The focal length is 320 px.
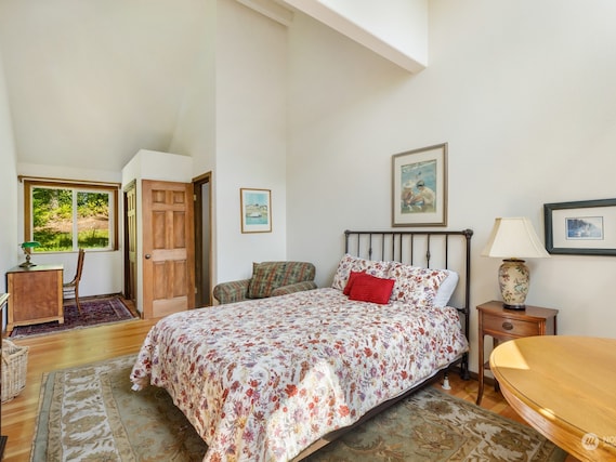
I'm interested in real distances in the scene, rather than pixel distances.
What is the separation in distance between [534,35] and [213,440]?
3.19m

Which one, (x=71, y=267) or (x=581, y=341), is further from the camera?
(x=71, y=267)

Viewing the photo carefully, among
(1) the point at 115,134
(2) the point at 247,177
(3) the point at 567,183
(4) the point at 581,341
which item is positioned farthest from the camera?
(1) the point at 115,134

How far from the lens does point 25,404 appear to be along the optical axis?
7.64 feet

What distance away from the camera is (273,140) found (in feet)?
15.0

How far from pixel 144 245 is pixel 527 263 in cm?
441

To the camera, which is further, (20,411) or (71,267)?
(71,267)

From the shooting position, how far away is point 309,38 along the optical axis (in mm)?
4268

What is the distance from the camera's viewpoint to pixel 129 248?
228 inches

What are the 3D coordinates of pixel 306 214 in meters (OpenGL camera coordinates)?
(-0.01, 0.22, -4.31)

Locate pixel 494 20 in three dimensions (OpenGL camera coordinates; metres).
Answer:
(1.47, 1.67, -2.44)

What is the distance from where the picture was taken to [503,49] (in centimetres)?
238

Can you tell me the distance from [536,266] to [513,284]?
1.06 feet

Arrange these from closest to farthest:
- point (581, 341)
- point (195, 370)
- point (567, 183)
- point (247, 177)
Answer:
point (581, 341) → point (195, 370) → point (567, 183) → point (247, 177)

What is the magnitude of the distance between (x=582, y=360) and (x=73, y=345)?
430 cm

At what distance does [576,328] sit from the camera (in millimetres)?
2042

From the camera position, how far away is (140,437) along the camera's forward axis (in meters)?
1.92

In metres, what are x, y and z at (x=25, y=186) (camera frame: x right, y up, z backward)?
(-4.69, 0.74, -5.47)

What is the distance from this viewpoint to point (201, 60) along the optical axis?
4.44m

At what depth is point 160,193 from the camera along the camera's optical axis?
4.59 metres

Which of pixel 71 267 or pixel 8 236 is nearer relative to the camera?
pixel 8 236

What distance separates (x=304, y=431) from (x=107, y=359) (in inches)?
99.2

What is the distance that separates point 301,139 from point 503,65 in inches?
101
